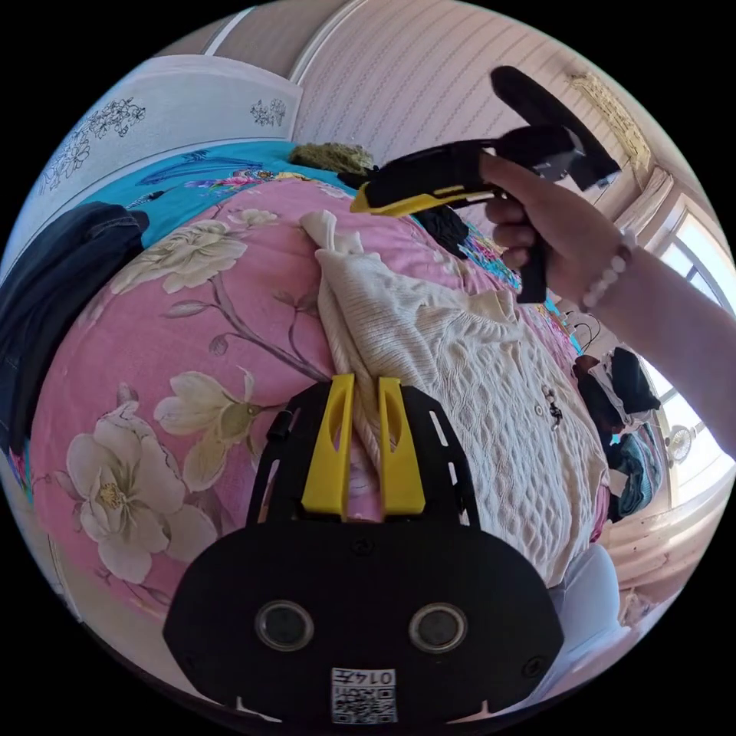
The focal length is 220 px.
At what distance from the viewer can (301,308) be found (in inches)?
8.52

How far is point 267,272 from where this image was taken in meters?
0.23

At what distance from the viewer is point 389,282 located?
0.24 meters

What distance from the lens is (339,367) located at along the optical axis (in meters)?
0.19

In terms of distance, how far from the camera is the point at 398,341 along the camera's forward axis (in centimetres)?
21.3

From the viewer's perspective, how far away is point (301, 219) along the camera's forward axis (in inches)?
12.34

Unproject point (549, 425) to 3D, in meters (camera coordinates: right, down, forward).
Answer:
(0.349, 0.099, 0.333)

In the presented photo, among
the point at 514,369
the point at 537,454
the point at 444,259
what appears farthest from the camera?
the point at 444,259

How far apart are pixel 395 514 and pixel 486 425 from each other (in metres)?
0.22

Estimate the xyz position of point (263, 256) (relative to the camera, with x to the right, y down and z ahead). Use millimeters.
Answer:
(-144, -157, 241)

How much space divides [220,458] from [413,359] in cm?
19.3

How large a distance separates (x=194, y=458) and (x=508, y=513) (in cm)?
31.3

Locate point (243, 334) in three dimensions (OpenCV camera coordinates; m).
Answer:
(-0.113, -0.036, 0.171)

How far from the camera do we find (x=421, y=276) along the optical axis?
0.39 m

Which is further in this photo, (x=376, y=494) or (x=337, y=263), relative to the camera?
(x=337, y=263)

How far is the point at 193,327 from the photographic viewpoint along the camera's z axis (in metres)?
0.15

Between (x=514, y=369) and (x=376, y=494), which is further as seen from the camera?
(x=514, y=369)

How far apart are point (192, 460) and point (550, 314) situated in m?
1.68

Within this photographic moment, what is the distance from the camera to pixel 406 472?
0.232 ft

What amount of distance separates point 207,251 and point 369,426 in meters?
0.29

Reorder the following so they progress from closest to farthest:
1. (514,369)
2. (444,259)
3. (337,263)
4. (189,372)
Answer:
1. (189,372)
2. (337,263)
3. (514,369)
4. (444,259)

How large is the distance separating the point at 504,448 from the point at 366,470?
187mm

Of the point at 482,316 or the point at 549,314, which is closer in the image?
the point at 482,316
